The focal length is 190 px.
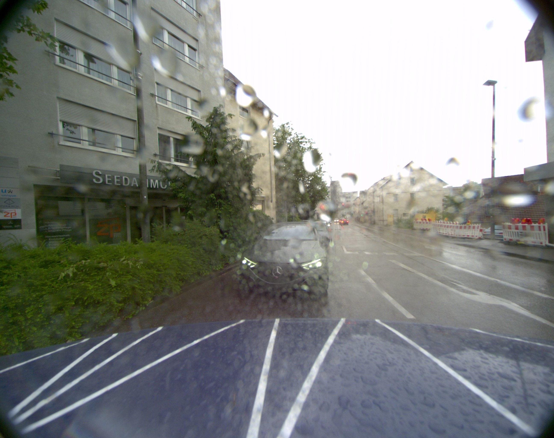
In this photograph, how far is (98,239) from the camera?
9251 mm

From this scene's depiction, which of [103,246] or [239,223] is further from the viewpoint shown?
[103,246]

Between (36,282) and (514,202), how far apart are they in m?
39.7

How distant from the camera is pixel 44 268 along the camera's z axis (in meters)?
2.86

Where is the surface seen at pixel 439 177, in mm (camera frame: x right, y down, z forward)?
(28463, -7690, 34317)

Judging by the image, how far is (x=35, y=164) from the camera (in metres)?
6.11

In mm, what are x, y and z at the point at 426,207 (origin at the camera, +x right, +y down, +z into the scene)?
(26846, -2547, 35285)

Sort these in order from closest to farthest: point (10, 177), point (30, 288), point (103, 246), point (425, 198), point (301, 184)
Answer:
point (30, 288)
point (10, 177)
point (103, 246)
point (301, 184)
point (425, 198)

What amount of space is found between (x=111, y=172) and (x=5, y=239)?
337 centimetres

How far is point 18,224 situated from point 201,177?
5397 millimetres

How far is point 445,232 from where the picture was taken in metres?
16.9

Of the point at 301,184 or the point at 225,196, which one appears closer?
the point at 225,196

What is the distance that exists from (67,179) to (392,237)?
42329 mm

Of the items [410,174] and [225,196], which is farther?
[410,174]

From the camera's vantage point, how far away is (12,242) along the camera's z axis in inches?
227

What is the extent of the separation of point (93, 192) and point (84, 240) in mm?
3337

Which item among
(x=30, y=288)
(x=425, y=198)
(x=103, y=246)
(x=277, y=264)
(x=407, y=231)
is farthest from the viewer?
(x=425, y=198)

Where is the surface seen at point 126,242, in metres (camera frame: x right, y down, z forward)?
(-7.80, 1.09, 10.02)

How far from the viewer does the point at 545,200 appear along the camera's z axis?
30.0ft

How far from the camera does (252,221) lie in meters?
8.87

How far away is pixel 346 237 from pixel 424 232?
956 centimetres

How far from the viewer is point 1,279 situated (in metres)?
2.39

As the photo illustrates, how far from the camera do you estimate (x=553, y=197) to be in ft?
29.0
